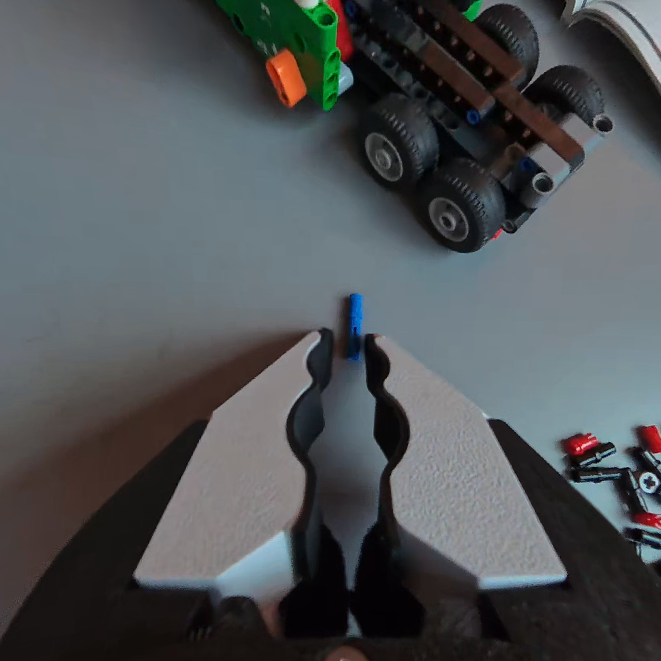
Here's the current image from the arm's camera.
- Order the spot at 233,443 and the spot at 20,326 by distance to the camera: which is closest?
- The spot at 233,443.
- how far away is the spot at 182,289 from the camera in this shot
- Approx. 15.9 cm.
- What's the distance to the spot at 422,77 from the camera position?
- Approx. 15.5 cm.
